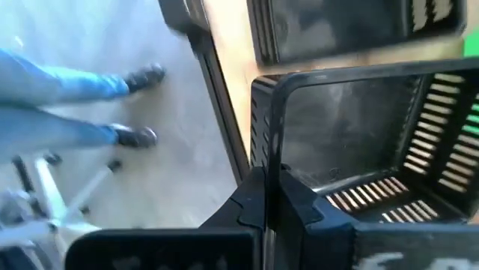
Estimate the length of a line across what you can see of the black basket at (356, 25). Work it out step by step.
True size ≈ 19.1 cm
Edges: (252, 32), (459, 32)
Size in the image = 459 - 252 = 207 px
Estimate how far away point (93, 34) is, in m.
1.178
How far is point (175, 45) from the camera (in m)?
1.106
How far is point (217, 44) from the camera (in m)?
0.267
